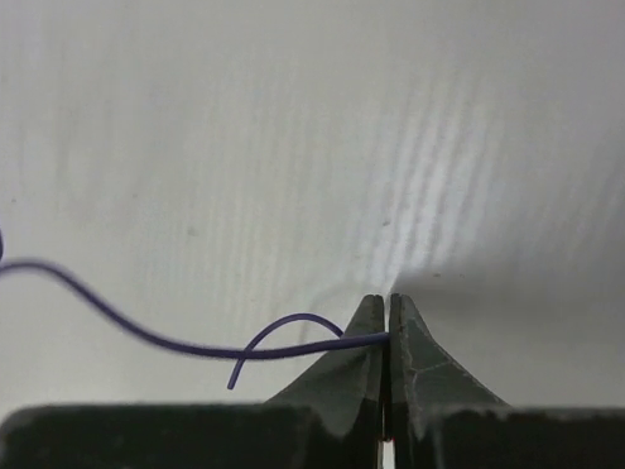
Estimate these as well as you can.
(1) What's the camera's distance to the spot at pixel (383, 22)? A rough figure will do. Tell me briefly.
Solution: 145 mm or so.
(2) What's the camera's distance to the spot at pixel (292, 291)? A rough figure will do. Tell me briefly.
Solution: 173 mm or so.
(3) What's the camera's distance to the spot at pixel (546, 9)? A rough figure will do. Tell me briefly.
Solution: 124 mm or so.
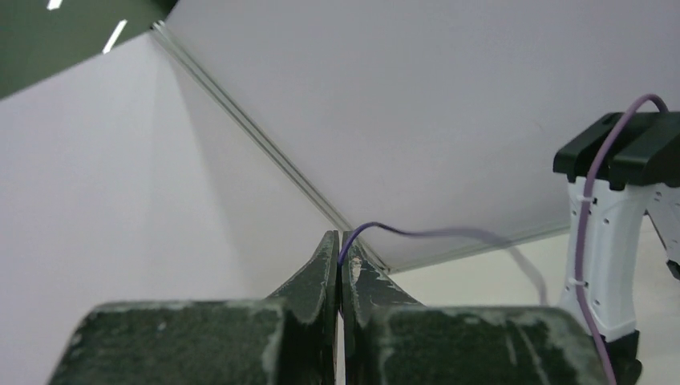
(4) What's the camera's distance to the spot at pixel (129, 93)? A rough figure will do. Tell me briefly.
Solution: 746 mm or so.
(5) What's the camera's distance to the spot at pixel (664, 345)? A rough figure will do. Tell me briefly.
Solution: 546 mm or so.
(6) What's the camera's distance to the spot at pixel (413, 168)? A rough figure will do. Tell me briefly.
Solution: 906 mm or so.
